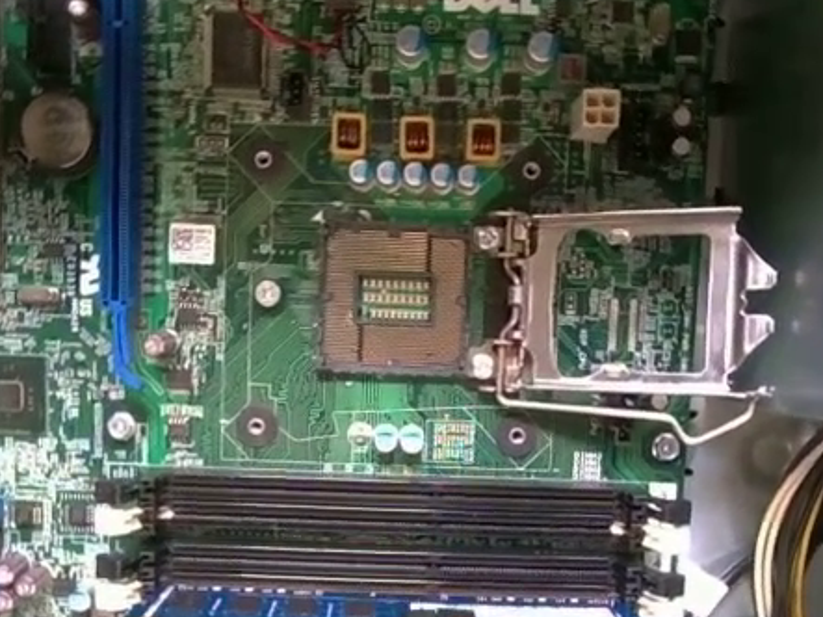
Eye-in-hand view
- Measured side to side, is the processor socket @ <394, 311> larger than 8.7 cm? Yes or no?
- No.
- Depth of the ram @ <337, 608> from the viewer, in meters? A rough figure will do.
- Its depth is about 0.20 m.
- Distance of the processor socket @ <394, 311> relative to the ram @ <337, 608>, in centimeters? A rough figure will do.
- Looks like 8 cm.
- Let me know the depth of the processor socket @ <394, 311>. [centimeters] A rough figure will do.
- Approximately 21 cm.
